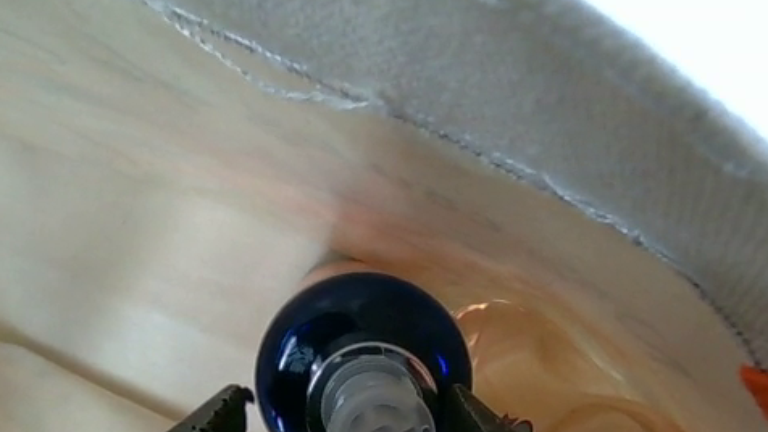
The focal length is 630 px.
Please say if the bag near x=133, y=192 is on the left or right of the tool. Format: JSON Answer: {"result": "left"}
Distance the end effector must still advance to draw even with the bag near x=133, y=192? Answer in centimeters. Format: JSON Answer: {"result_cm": 13.7}
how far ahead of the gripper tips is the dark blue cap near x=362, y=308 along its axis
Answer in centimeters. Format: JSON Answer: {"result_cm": 1.7}
